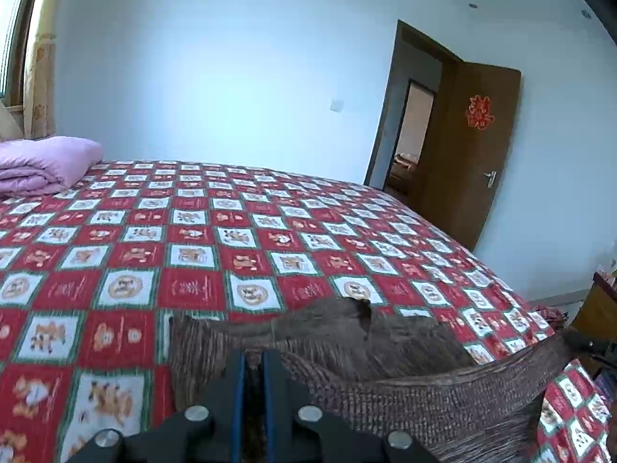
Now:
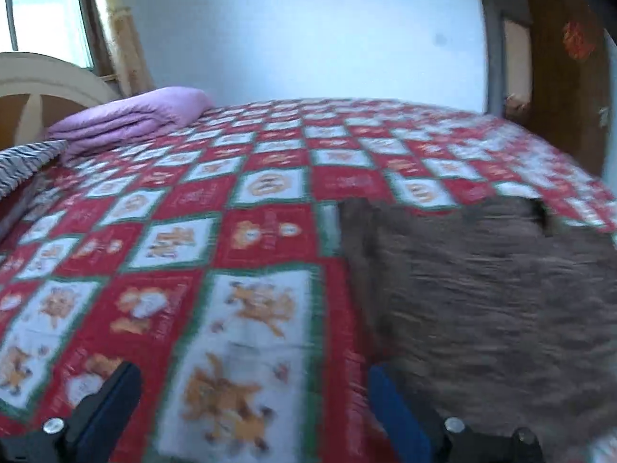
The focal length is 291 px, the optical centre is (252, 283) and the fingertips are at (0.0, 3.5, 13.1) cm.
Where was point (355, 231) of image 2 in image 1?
[181, 345]
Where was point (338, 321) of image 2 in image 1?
[160, 418]
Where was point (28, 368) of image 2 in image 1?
out of view
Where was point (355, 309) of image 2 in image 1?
[172, 411]
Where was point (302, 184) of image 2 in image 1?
[150, 289]
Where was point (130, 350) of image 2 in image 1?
[27, 430]
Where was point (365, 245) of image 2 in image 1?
[186, 358]
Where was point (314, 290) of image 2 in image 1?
[146, 393]
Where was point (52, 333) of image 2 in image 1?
out of view
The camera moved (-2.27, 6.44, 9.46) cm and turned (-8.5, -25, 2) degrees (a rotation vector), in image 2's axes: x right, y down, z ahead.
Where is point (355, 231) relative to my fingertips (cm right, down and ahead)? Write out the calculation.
Match in image 1: (181, 345)
Lens distortion: too large to triangulate
Estimated depth ≈ 22.7 cm
Right of the camera ≈ 8.5 cm
Down from the camera ≈ -4.3 cm
Offset = (right, down, depth) - fingertips = (8.5, -4.3, 22.7) - (0.0, 3.5, 13.1) = (8.5, -7.8, 9.6) cm
Between the fingers? no
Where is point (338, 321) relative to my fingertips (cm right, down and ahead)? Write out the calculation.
Match in image 1: (160, 418)
Lens distortion: too large to triangulate
Estimated depth ≈ 17.9 cm
Right of the camera ≈ 5.5 cm
Down from the camera ≈ 2.4 cm
Offset = (right, down, depth) - fingertips = (5.5, 2.4, 17.9) - (0.0, 3.5, 13.1) = (5.5, -1.1, 4.8) cm
Between the fingers? no
